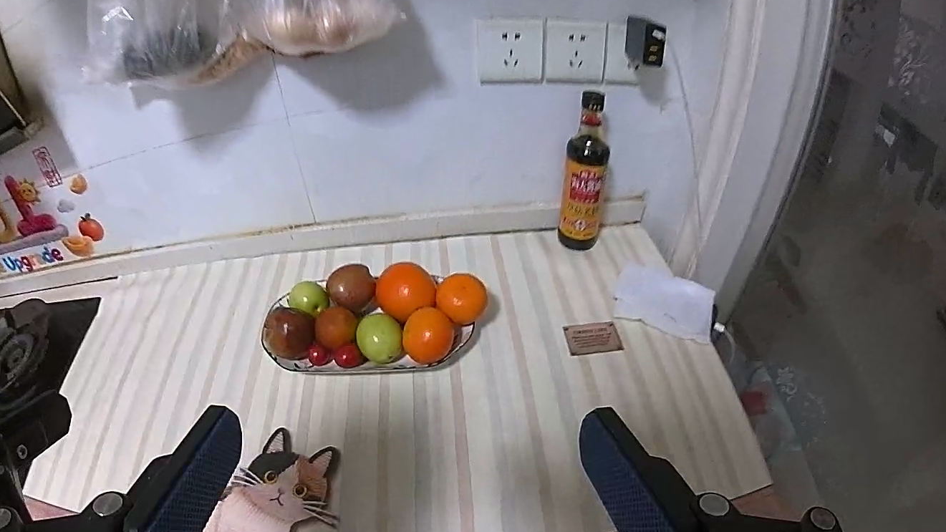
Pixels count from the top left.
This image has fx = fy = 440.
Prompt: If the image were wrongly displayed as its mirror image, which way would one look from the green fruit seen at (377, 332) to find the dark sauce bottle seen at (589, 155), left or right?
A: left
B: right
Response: A

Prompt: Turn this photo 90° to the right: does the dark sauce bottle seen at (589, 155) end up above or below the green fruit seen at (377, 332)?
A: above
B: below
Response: B

